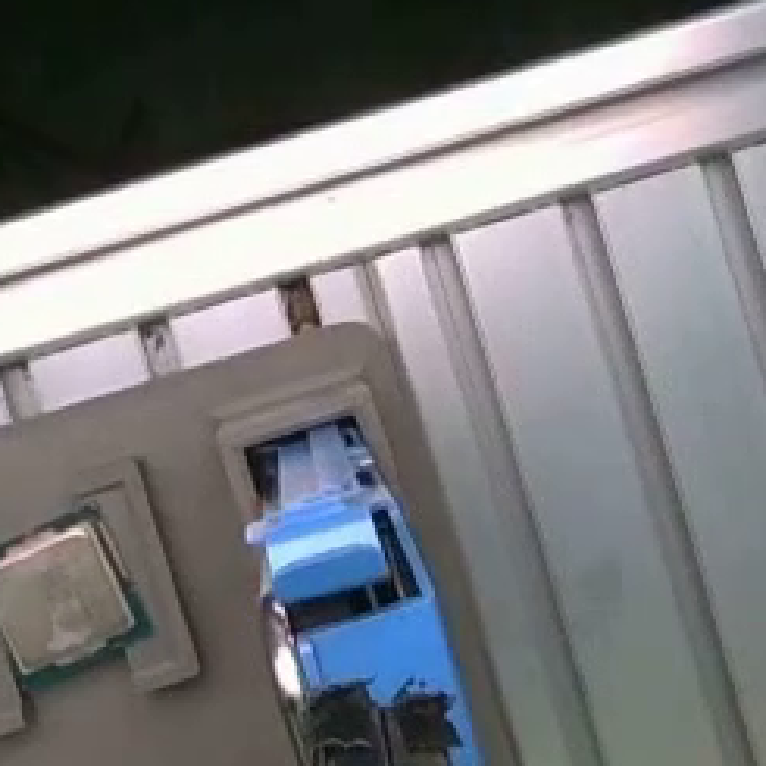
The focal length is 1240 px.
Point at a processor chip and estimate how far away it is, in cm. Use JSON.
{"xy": [54, 589], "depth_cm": 31.6}
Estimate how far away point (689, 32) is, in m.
0.334
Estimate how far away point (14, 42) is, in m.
1.150
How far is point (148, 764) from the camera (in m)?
0.327
